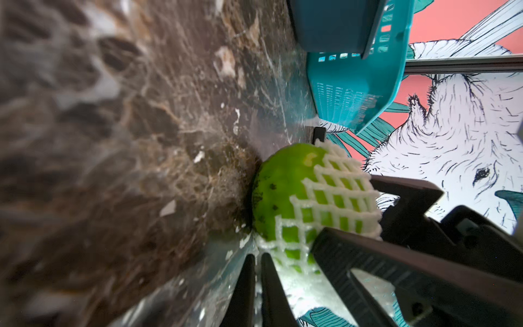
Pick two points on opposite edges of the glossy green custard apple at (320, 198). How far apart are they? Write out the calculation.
Real size ≈ 7.1 cm
Edge pixels: (255, 238), (364, 172)
Apparent size = √((364 - 255)² + (238 - 172)²) = 127 px
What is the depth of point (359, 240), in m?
0.07
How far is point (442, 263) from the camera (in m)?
0.07
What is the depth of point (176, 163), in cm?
6.0
